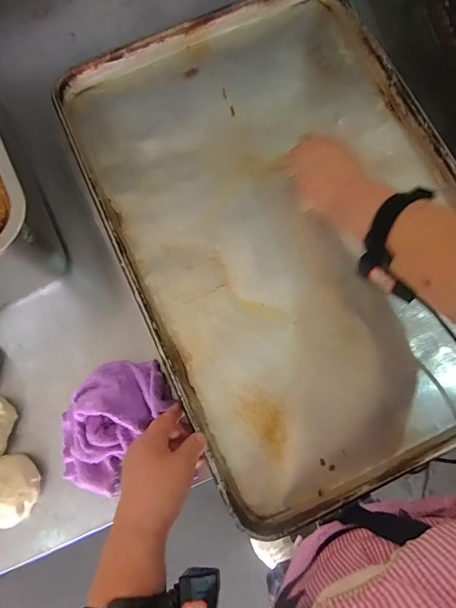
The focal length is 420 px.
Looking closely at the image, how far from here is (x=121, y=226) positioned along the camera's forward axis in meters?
0.527

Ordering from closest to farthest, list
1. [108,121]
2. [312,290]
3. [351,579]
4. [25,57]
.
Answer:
[351,579]
[312,290]
[108,121]
[25,57]

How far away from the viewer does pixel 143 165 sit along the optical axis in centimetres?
54.8

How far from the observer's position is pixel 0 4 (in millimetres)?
665

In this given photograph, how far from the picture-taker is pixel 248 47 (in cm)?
56.4

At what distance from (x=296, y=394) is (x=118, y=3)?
2.005ft

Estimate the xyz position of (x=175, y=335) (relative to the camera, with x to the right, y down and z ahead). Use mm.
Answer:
(-58, 37, 490)

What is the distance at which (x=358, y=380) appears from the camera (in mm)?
472

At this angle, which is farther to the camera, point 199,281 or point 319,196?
point 199,281

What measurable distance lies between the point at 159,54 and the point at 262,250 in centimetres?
30.2

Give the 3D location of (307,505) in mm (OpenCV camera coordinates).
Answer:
(85, 213, 436)

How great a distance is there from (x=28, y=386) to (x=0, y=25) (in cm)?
53.2

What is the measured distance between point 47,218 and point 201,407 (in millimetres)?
308

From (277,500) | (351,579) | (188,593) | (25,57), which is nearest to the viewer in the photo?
(351,579)

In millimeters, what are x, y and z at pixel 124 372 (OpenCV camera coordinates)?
(-116, 79, 487)

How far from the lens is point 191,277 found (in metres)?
0.507

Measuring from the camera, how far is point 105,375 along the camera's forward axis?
0.480m

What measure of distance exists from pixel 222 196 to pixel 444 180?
0.273m

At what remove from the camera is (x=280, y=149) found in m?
0.519

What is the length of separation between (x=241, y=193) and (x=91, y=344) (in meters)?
0.263

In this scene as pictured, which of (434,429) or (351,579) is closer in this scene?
(351,579)

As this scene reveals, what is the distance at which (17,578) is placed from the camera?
119.5cm

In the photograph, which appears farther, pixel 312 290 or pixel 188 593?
pixel 312 290
